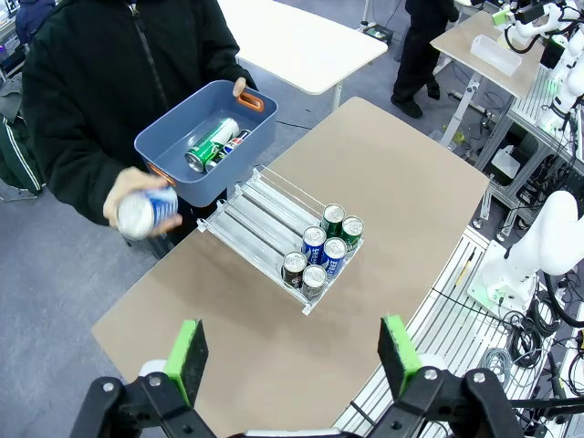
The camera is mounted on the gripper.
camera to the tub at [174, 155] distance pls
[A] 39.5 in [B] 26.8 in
B
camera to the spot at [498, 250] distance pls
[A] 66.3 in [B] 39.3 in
B
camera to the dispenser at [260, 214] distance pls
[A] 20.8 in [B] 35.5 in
B
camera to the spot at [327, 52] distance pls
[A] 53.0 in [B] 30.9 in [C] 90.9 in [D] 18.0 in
A
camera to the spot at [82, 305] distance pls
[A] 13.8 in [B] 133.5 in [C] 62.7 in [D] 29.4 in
C
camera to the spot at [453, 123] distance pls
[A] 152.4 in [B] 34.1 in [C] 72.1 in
C
